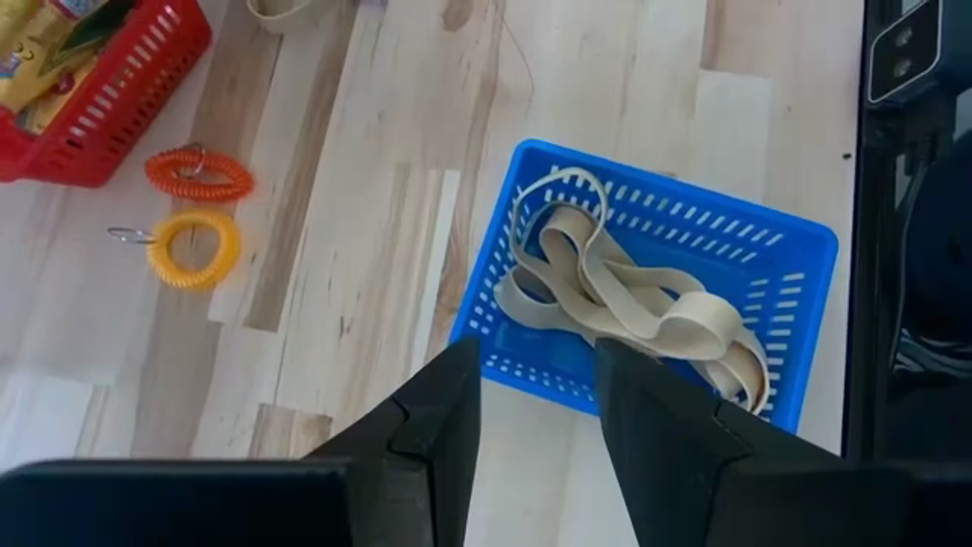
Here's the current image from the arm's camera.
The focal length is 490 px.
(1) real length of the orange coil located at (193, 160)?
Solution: around 2.4 inches
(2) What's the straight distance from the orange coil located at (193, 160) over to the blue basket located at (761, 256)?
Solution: Around 13.0 inches.
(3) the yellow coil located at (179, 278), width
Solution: Somewhere near 2.1 inches.
